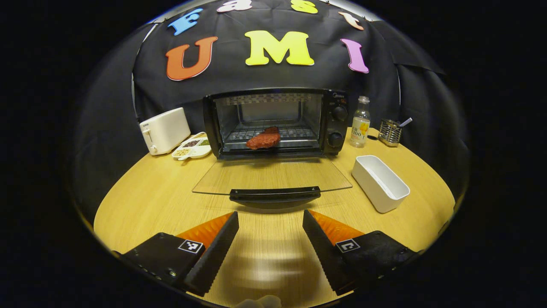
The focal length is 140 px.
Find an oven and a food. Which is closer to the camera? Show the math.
Oven: pixel (273, 121), depth: about 46.8 cm
Food: pixel (263, 139), depth: about 28.9 cm
Compare the depths: 28.9 < 46.8
Closer: food
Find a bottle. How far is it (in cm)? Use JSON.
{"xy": [360, 121], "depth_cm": 32.7}
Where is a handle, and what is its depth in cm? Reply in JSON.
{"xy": [274, 195], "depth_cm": 18.2}
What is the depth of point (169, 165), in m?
0.330
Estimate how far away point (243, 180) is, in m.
0.275
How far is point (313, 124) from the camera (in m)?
0.331
